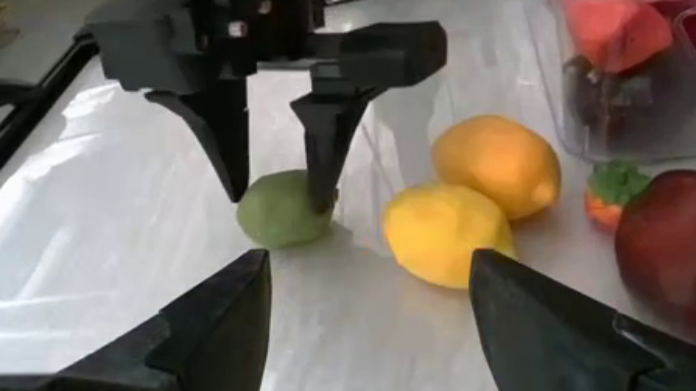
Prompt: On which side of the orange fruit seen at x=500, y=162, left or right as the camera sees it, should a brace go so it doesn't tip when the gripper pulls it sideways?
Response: Left

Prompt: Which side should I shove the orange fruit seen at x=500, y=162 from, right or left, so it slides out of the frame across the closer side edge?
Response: Left

